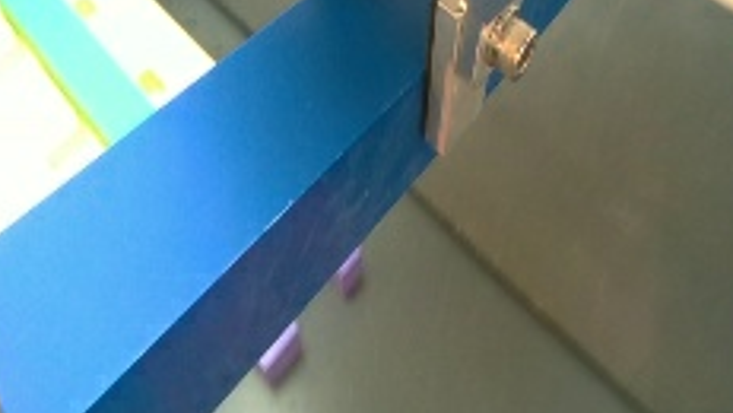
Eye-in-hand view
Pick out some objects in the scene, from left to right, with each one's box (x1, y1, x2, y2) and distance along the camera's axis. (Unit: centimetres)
- purple block: [257, 321, 301, 384]; 33.8 cm
- purple block: [333, 248, 365, 299]; 37.1 cm

